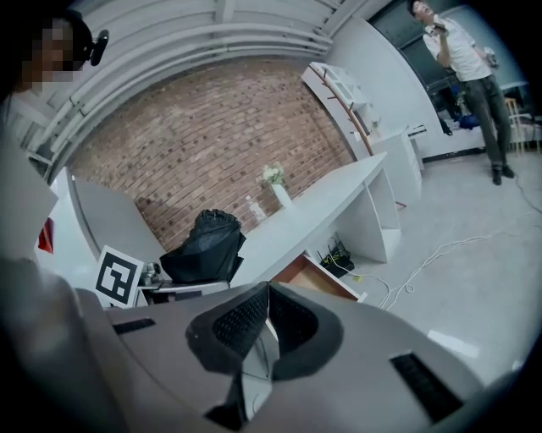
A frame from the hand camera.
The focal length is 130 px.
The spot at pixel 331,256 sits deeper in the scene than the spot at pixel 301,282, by 556 mm.
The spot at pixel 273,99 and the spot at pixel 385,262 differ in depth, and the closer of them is the spot at pixel 385,262.
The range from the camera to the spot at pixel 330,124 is 1223 mm.
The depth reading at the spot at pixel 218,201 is 856 mm.
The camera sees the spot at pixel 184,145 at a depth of 752 mm.
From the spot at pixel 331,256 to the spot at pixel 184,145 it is 1520 mm.
